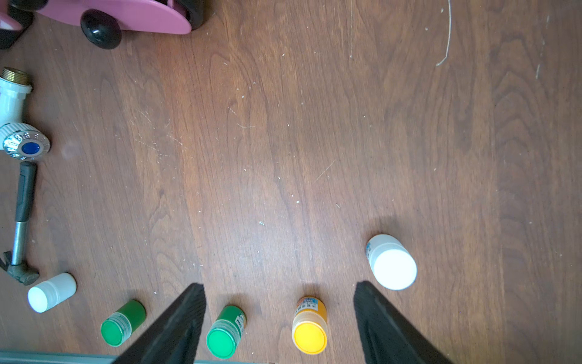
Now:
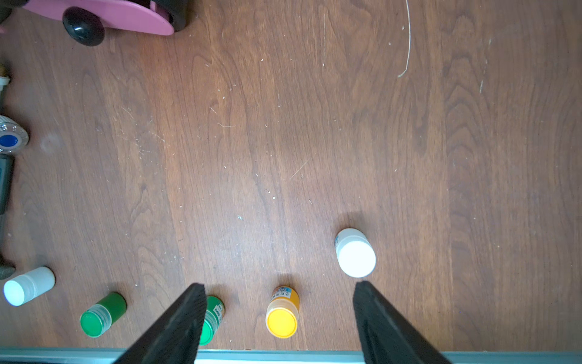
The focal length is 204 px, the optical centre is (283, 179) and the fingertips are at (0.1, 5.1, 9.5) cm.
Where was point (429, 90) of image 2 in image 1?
[474, 78]
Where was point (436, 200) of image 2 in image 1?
[483, 202]
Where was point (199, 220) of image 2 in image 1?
[219, 226]
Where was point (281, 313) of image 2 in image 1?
[309, 327]
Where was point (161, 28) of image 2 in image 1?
[178, 27]
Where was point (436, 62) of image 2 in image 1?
[482, 47]
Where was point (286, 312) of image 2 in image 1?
[314, 326]
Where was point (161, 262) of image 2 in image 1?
[180, 269]
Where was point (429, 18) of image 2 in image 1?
out of view
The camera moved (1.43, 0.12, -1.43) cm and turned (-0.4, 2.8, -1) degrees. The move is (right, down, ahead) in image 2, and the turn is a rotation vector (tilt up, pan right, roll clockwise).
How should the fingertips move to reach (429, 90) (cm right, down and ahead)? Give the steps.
Match in image 1: (474, 78)
Lens distortion: small
Corrected for the turn = (474, 78) rotated by (0.4, -2.8, 1) degrees = (458, 84)
Shift in x = 458 - 429 = 29 px
Pixels from centre = 458 - 283 = 175 px
Depth = (focal length · move right - pixels from centre · move ahead) / shift = (204 · 1.43 - 175 · (-1.43)) / 29 = (291.72 - (-250.25)) / 29 = 541.97 / 29 = 18.7 cm
Right of the camera ≈ 13.5 cm
Down from the camera ≈ -7.6 cm
From the fingertips = (right, down, depth) - fingertips = (13.5, -7.6, 18.7) - (0.1, 5.1, 9.5) = (13.4, -12.7, 9.2) cm
Would closing now pinch that exact spot? no
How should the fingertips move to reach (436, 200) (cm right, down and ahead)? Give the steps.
Match in image 1: (483, 202)
Lens distortion: small
Corrected for the turn = (483, 202) rotated by (0.4, -2.8, 1) degrees = (464, 203)
Shift in x = 464 - 436 = 28 px
Pixels from centre = 464 - 283 = 181 px
Depth = (focal length · move right - pixels from centre · move ahead) / shift = (204 · 1.43 - 181 · (-1.43)) / 28 = (291.72 - (-258.83)) / 28 = 550.55 / 28 = 19.7 cm
Right of the camera = (x - centre x) · depth / focal length = (436 - 283) · 19.7 / 204 = 14.8 cm
Down from the camera = (y - centre y) · depth / focal length = (200 - 179) · 19.7 / 204 = 2.0 cm
From the fingertips = (right, down, depth) - fingertips = (14.8, 2.0, 19.7) - (0.1, 5.1, 9.5) = (14.7, -3.1, 10.2) cm
Would closing now pinch that exact spot? no
